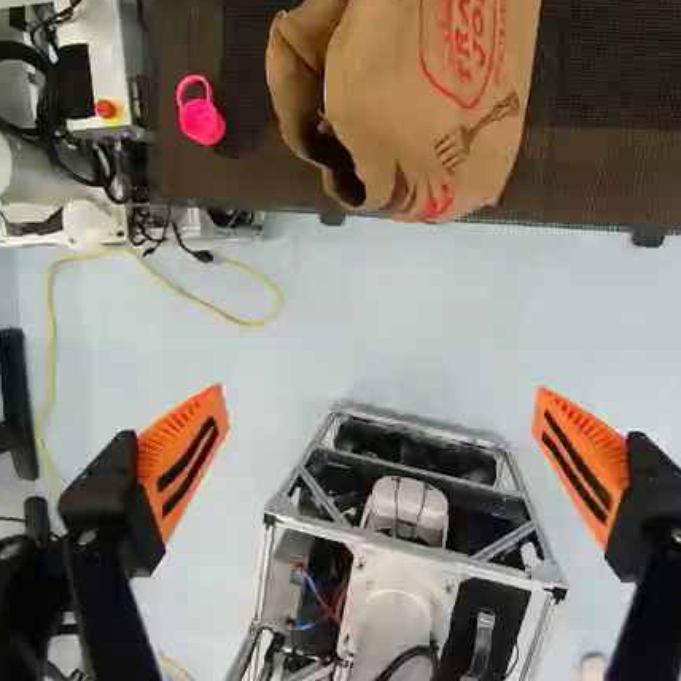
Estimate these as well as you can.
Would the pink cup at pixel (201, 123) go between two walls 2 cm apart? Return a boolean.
False
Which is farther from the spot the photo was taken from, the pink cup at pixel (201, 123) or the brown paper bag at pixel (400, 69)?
Farther: the pink cup
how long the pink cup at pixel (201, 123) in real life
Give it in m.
Somewhere around 0.092 m.
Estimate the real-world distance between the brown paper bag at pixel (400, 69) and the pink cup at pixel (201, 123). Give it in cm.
Somewhere around 34.9 cm.
